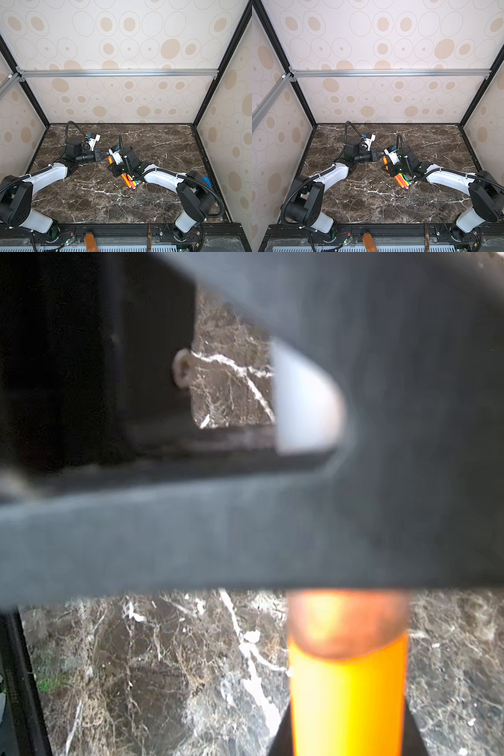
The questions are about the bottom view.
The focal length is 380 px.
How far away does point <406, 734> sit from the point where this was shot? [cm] 7.2cm
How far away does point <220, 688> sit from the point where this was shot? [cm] 26.8cm
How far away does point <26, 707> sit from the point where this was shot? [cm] 37.6cm
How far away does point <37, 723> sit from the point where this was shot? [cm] 36.3cm
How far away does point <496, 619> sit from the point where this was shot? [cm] 17.5cm
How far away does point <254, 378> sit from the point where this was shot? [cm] 35.3cm
